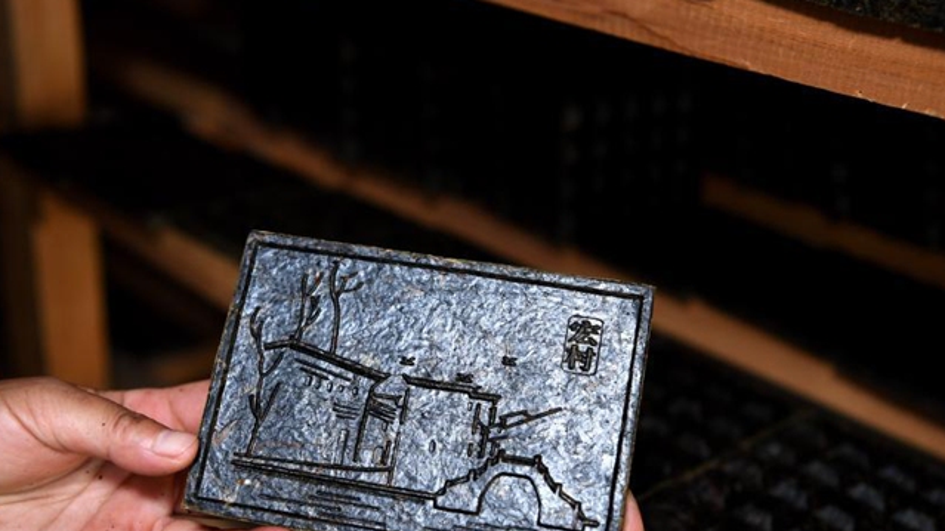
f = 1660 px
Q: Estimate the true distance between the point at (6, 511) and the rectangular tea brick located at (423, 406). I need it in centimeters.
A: 22.1cm
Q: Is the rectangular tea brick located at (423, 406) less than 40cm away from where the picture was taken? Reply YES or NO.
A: NO
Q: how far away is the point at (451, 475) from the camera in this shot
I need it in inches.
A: 25.9in
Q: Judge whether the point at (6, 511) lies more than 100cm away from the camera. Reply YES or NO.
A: NO
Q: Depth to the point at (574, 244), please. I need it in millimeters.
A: 892mm
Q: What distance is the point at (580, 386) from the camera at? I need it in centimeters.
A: 65.9cm
